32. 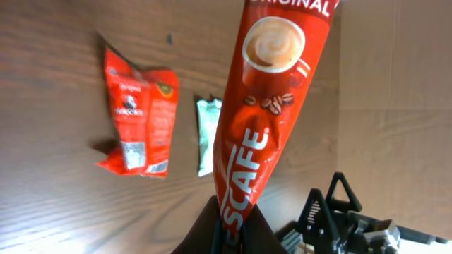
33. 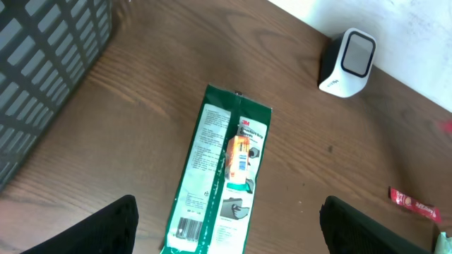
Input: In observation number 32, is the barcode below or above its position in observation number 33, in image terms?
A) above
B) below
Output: A) above
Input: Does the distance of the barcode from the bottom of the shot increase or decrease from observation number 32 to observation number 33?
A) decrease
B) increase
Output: A) decrease
